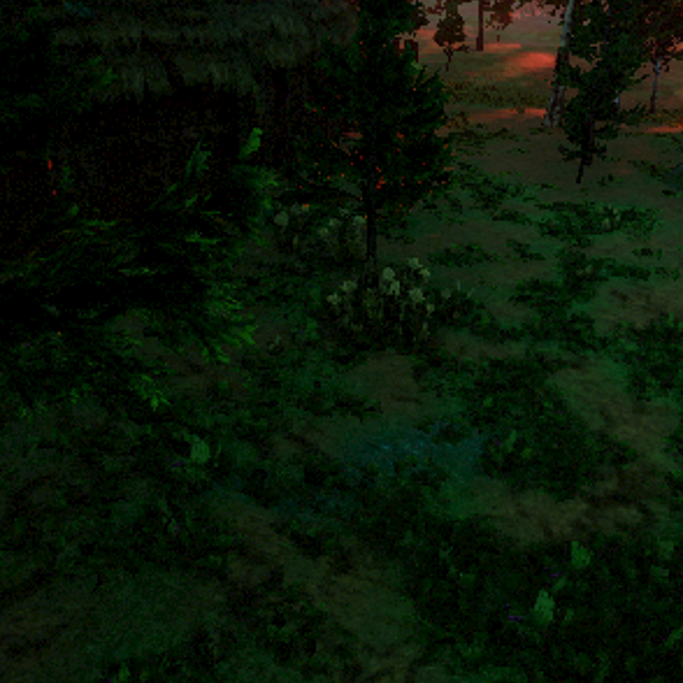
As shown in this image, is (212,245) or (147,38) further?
(147,38)

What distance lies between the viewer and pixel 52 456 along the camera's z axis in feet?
29.7

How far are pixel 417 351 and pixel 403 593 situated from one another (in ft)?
18.9

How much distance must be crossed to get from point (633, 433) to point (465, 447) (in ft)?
8.40

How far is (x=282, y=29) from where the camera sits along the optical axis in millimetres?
21603

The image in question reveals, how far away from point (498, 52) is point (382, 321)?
1432 inches

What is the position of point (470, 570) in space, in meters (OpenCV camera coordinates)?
(1.42, 2.43, 7.91)

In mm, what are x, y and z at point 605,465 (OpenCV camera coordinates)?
(3641, 1684, 9861)

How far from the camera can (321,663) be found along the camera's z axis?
622 centimetres

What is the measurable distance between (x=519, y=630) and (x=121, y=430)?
17.1 ft

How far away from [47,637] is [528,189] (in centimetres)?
1963

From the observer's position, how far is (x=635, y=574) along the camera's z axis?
313 inches

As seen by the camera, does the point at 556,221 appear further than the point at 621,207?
No

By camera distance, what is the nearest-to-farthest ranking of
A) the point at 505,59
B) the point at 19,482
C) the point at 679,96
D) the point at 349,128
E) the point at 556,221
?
the point at 19,482, the point at 556,221, the point at 349,128, the point at 679,96, the point at 505,59

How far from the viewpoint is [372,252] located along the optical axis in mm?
14607

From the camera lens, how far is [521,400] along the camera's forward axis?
447 inches

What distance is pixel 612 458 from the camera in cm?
1000

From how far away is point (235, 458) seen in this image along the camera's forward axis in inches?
389

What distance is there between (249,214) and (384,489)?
4920mm

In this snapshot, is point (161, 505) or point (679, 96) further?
point (679, 96)

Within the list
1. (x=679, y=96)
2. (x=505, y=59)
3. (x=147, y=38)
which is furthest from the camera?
(x=505, y=59)

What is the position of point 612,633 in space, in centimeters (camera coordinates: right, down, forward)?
(275, 292, 729)

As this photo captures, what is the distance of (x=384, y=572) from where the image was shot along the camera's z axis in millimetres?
7851
